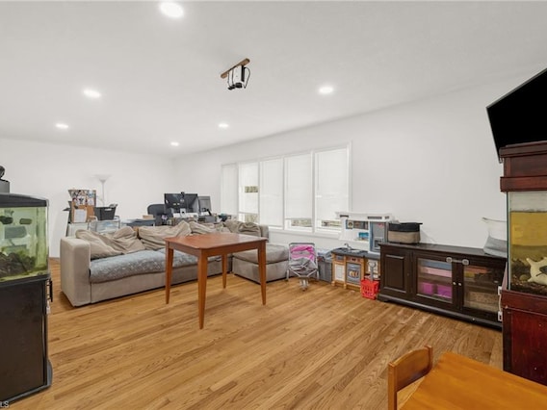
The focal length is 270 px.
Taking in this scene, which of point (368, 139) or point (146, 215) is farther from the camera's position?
point (146, 215)

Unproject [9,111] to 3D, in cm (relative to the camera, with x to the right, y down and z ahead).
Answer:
(-381, -136, 393)

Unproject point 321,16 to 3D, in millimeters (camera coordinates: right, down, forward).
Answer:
(345, -1356, 1932)

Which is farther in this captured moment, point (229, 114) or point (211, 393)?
point (229, 114)

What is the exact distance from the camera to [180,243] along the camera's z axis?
2961 millimetres

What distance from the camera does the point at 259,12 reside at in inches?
74.2

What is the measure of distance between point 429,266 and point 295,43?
272 cm

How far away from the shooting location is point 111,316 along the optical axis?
2892 mm

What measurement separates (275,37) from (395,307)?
3.09 meters

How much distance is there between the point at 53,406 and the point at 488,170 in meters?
4.27

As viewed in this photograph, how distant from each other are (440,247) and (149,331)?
10.7 ft

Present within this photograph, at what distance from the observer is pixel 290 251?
4278mm

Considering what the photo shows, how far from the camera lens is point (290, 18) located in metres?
1.96

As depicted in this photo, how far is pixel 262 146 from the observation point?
5.56m

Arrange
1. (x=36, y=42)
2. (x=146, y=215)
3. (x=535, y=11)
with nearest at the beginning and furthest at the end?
(x=535, y=11) < (x=36, y=42) < (x=146, y=215)

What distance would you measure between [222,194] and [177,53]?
14.1ft

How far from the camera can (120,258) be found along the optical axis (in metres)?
3.61

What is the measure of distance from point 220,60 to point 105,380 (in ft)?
8.94

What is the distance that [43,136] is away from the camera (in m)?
5.42

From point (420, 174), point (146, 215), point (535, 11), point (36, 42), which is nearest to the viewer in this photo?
point (535, 11)

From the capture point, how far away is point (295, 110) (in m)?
3.89

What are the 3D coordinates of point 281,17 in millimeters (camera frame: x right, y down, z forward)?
(61, -1356, 1945)

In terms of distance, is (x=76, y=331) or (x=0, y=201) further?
(x=76, y=331)
